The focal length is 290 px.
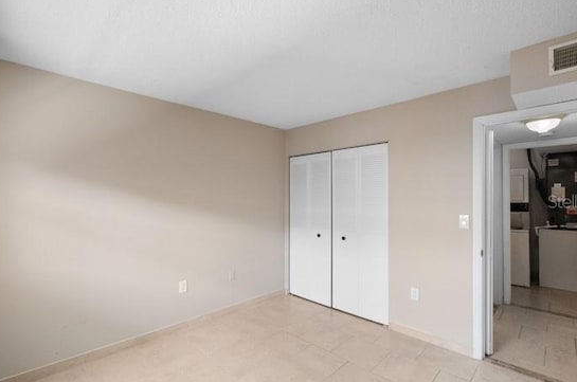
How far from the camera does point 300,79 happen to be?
2.40m

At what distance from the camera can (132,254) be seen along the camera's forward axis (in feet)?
8.66

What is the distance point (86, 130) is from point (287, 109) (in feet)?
6.15

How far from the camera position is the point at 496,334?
275 cm

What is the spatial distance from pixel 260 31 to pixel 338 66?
2.27 feet

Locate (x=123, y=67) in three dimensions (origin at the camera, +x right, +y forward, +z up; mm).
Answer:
(-1227, 2182, 916)

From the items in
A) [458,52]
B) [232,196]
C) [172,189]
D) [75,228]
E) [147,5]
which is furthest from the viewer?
[232,196]

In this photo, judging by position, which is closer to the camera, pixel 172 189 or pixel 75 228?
pixel 75 228

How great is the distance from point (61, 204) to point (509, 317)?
14.8 feet

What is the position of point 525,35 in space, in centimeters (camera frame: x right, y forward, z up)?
(140, 173, 91)

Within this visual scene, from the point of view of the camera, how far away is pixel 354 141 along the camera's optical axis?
3.30m

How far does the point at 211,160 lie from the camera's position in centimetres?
326

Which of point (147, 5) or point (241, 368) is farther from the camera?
point (241, 368)

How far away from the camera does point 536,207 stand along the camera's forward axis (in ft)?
15.8

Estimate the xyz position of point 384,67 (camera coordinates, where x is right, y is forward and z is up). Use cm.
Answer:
(71, 217, 91)

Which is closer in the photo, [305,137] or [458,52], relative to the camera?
[458,52]

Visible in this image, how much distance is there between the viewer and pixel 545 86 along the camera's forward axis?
5.91 feet

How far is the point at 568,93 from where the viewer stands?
73.0 inches

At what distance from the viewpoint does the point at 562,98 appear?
1939 millimetres

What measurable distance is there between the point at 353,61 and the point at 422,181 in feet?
4.36

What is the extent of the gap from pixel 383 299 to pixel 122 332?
2521 millimetres

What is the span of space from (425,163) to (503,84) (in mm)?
829

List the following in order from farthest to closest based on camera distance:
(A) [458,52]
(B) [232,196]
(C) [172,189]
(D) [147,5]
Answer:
(B) [232,196], (C) [172,189], (A) [458,52], (D) [147,5]
